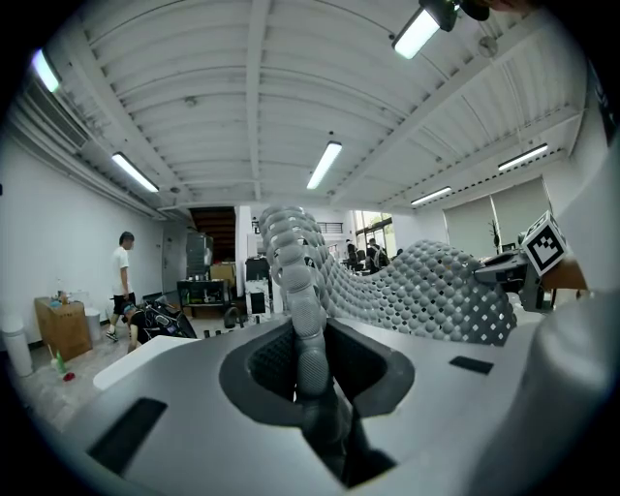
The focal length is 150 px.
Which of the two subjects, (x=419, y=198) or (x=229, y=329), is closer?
(x=229, y=329)

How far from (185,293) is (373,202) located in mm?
5619

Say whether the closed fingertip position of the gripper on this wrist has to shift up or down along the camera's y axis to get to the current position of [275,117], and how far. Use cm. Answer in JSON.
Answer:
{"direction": "up", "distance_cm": 160.7}

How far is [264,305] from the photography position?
2.695 metres

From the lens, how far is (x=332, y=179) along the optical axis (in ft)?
9.842

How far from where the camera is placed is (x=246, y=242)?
13.983 ft

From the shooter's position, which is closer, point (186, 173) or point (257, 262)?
point (186, 173)

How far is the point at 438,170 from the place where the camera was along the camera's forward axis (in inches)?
95.47

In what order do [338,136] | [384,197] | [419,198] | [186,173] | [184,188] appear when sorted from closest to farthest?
[338,136] → [186,173] → [184,188] → [419,198] → [384,197]

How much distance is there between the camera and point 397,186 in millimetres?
3323

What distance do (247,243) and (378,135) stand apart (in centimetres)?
426.8

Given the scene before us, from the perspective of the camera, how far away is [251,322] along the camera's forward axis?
2529mm

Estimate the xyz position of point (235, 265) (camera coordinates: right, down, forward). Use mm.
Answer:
(-1824, 471, 3227)

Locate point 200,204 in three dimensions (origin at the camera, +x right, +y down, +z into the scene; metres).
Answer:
(-2.596, -0.950, 2.826)

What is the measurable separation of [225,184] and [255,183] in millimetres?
781

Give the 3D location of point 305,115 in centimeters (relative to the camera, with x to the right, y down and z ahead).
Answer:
(-8.8, -157.6, 142.5)

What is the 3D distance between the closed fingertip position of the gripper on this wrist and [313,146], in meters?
2.451

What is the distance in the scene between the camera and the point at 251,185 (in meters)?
2.924

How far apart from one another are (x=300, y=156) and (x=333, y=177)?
0.960 metres

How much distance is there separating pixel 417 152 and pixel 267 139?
8.149ft

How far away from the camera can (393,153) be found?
2100 millimetres

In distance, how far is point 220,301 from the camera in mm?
2812

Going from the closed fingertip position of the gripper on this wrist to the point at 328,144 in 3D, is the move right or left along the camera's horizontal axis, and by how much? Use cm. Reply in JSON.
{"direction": "right", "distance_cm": 19.2}

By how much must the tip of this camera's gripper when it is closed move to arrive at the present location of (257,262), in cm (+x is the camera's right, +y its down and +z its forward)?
(-132.7, 32.6, 322.8)

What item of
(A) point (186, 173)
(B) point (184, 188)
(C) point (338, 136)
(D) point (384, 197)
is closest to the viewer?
(C) point (338, 136)

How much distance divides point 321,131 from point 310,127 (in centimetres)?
16.2

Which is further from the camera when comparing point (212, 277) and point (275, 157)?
point (212, 277)
